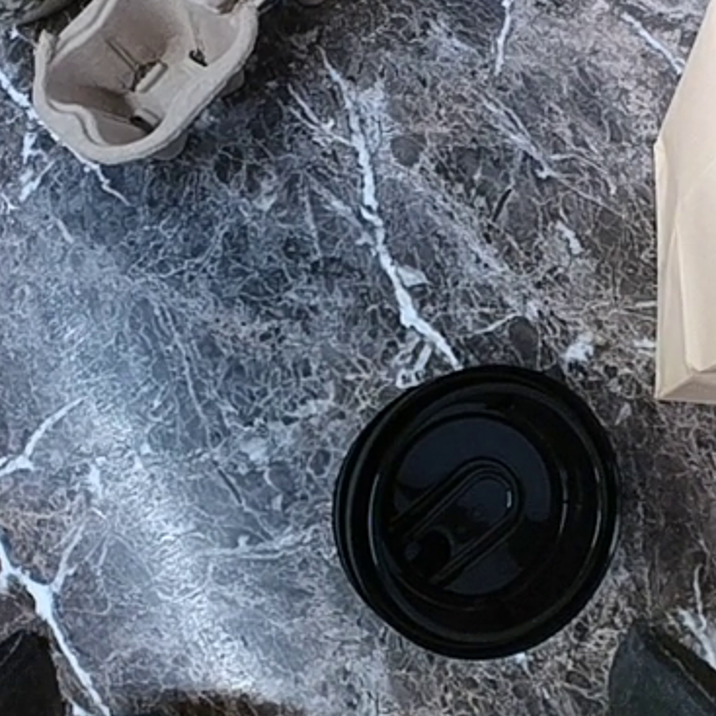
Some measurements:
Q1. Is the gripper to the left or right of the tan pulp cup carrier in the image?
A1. right

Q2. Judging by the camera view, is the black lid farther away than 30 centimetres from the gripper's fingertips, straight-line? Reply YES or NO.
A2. NO

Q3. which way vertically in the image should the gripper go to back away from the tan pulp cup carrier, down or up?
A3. down

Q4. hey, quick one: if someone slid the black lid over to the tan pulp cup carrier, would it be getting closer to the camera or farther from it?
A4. farther

